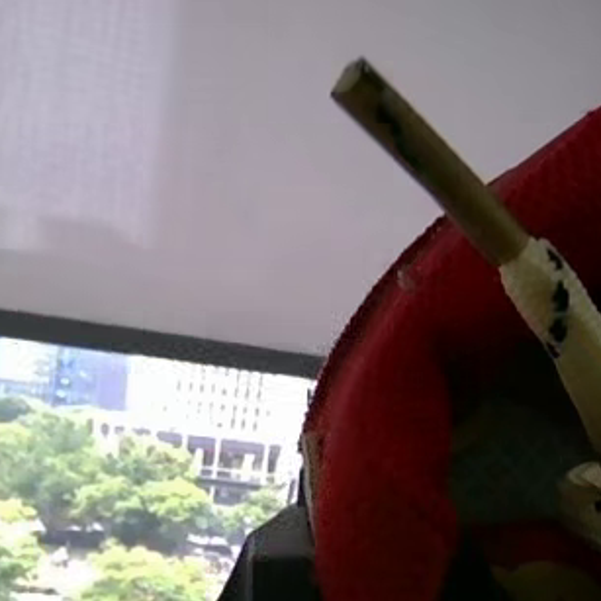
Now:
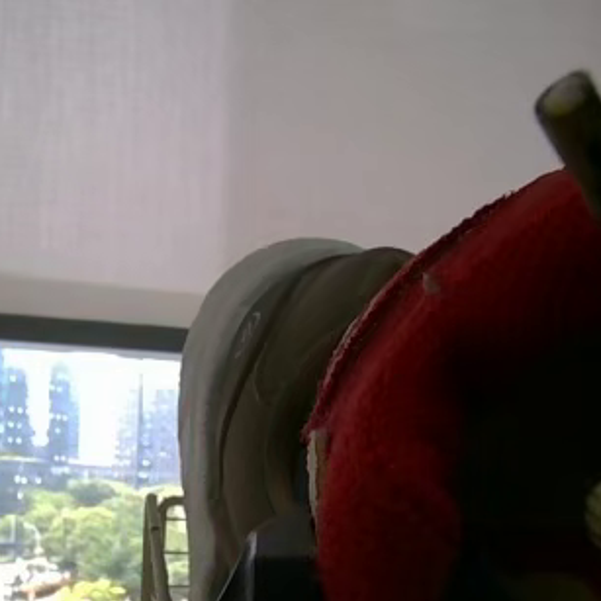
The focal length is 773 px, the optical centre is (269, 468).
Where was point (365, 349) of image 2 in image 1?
on the gripper
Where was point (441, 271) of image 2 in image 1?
on the gripper
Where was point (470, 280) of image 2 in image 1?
on the gripper
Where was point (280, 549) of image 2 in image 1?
on the gripper
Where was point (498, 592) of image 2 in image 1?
on the gripper
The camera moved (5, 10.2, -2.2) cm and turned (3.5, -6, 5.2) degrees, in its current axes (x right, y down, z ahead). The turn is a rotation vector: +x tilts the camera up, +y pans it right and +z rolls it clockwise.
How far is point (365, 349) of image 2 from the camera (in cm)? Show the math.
Match in image 1: it moves with the camera, so can't triangulate
Depth ~ 7.5 cm
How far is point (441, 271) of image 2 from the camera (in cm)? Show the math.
Match in image 1: it moves with the camera, so can't triangulate
Depth ~ 6.9 cm
